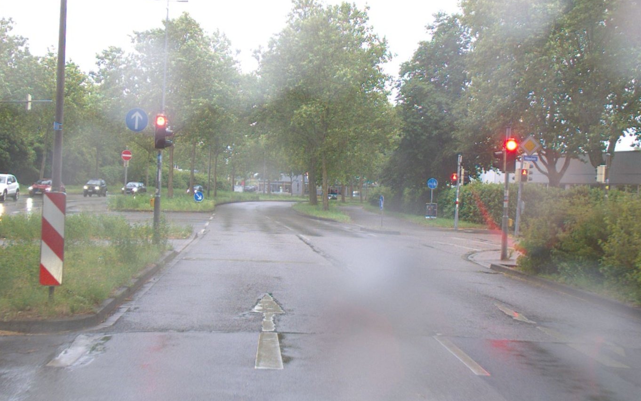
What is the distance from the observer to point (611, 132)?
42.5 m

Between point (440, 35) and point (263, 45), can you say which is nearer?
point (263, 45)

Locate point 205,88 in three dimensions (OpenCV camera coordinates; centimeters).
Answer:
(-851, -789, 5576)

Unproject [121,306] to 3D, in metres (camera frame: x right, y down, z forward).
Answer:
(-2.43, 1.23, 9.23)

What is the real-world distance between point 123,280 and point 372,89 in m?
46.7

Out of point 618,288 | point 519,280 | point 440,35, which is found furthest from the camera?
point 440,35

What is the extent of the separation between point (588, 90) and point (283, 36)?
64.3ft

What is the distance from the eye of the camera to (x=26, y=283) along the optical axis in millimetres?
9918

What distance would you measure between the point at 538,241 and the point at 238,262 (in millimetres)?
6261

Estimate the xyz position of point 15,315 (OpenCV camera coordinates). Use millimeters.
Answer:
(-3270, 1175, 8061)

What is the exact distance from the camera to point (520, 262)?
54.5 feet

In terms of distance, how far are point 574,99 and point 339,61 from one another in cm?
1645

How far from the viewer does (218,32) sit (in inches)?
2685

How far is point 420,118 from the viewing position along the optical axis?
201 feet

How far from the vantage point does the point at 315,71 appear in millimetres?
56049

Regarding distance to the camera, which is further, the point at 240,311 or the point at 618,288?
the point at 618,288

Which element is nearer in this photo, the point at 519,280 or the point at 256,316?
the point at 256,316

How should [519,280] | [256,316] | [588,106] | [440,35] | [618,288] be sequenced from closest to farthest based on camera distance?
[256,316]
[618,288]
[519,280]
[588,106]
[440,35]

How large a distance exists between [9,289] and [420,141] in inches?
1904

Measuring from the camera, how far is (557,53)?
4103 cm

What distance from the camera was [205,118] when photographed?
51763 mm

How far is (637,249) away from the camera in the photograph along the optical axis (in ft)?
43.5

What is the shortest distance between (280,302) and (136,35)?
47451mm
